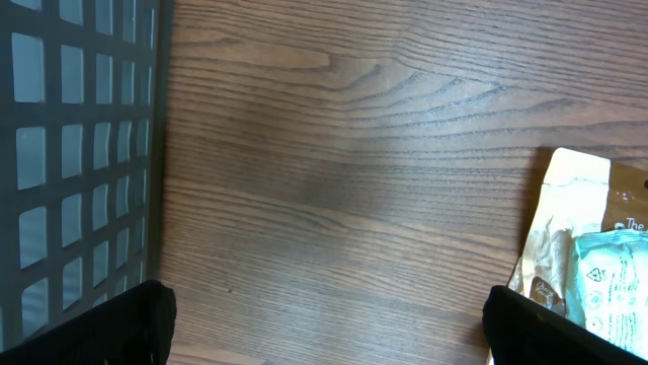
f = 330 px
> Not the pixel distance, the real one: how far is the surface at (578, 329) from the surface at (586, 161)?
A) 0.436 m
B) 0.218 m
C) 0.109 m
B
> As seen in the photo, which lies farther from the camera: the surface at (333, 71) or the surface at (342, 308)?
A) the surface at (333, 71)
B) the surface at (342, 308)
B
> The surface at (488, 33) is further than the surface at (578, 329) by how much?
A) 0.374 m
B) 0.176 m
B
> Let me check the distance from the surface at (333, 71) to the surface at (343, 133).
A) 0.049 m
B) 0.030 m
A
